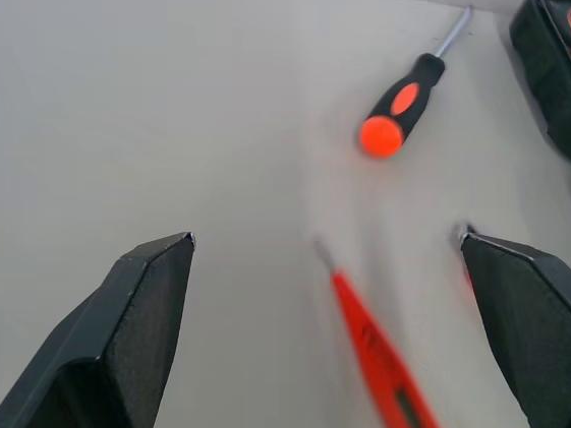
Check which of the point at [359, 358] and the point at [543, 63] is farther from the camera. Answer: the point at [543, 63]
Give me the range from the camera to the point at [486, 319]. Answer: around 8.9 cm
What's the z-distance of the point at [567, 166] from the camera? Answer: around 23.3 cm
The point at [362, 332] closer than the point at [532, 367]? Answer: nope
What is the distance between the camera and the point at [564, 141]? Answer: around 23.7 cm
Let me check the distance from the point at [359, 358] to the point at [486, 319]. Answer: around 7.9 cm
